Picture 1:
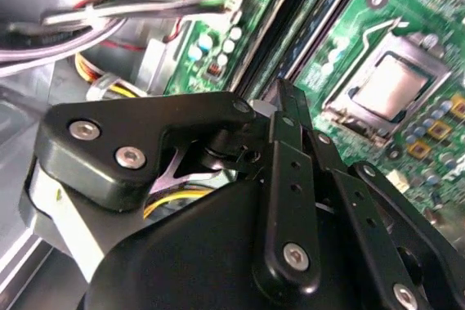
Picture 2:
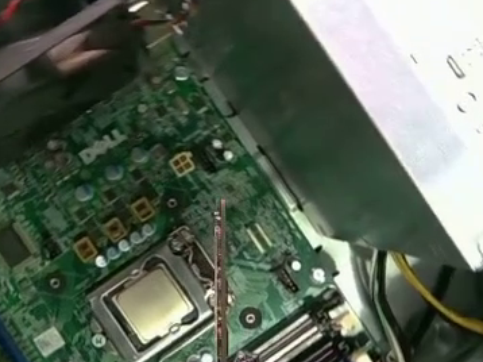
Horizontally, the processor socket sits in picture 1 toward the right.
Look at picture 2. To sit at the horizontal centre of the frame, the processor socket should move right.
